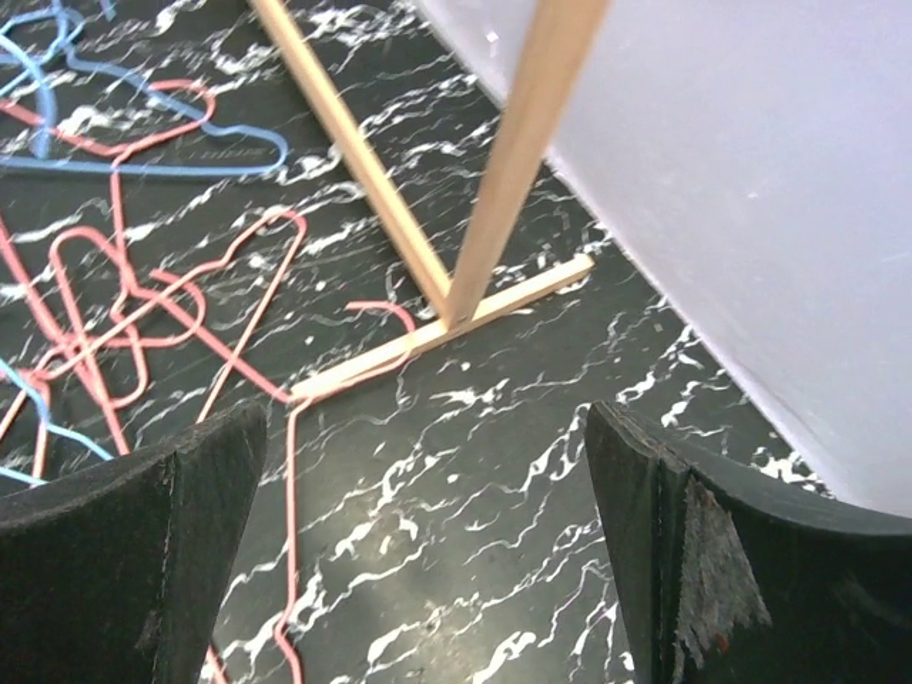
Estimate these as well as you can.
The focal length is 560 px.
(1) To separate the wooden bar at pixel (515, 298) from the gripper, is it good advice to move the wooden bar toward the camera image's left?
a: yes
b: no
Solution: b
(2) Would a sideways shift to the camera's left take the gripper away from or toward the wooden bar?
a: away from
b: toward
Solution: a
